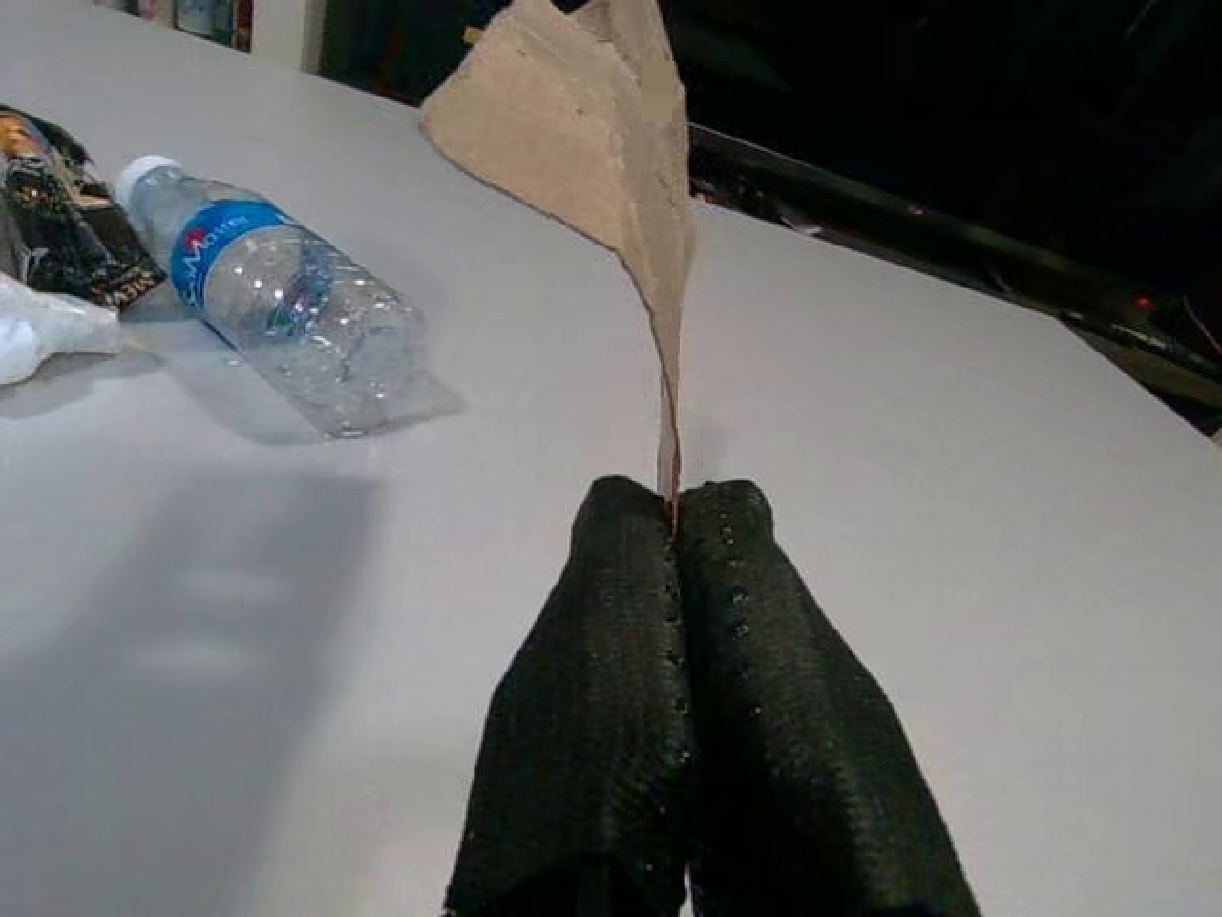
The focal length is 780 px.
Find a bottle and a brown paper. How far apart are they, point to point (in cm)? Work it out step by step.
Bottle: at (319, 325), depth: about 25.8 cm
Brown paper: at (562, 109), depth: about 11.0 cm
Offset in the image plane: about 9.0 cm
Depth offset = 25.8 - 11.0 = 14.8 cm
Total distance = sqrt(offset in the image plane^2 + depth offset^2) = sqrt(9.0^2 + 14.8^2) = 17.3 cm
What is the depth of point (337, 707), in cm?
18.6
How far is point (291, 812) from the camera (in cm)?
16.2
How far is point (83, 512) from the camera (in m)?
0.210
